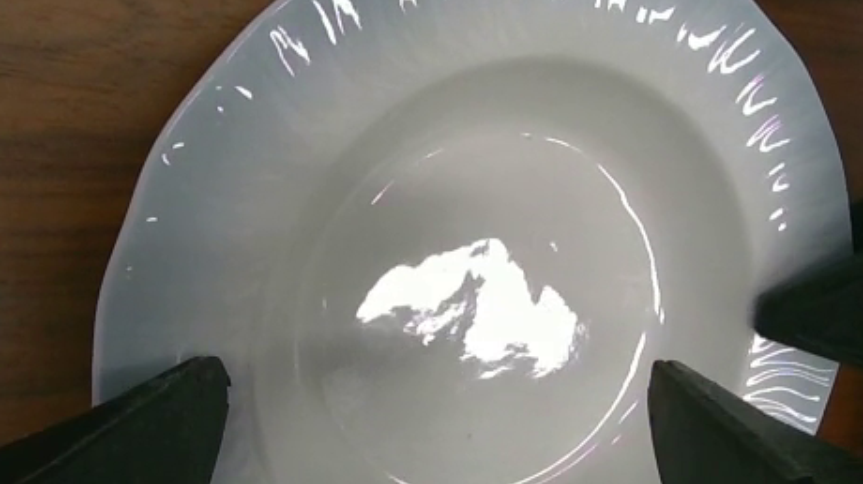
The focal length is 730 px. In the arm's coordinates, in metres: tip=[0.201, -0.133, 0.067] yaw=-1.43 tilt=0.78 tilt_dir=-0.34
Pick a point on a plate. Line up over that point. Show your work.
Plate: pixel (511, 162)
Spot straight below the gripper: (361, 318)
Gap right in the picture ≈ 0.040 m
Gap up in the picture ≈ 0.041 m
Picture right, in the arm's axes = (cos(yaw), sin(yaw)) = (cos(-1.43), sin(-1.43)) = (0.140, -0.990)
Picture up, in the arm's axes = (-sin(yaw), cos(yaw)) = (0.990, 0.140)
Move = gap right * picture right + gap up * picture up = 0.040 * (0.140, -0.990) + 0.041 * (0.990, 0.140) = (0.046, -0.034) m
Target = tip + move = (0.201, -0.133) + (0.046, -0.034) = (0.247, -0.167) m
Length of the move = sqrt(0.046^2 + (-0.034)^2) = 0.057 m
Lined up already (within 0.02 m)? 0.057 >= 0.02, so no
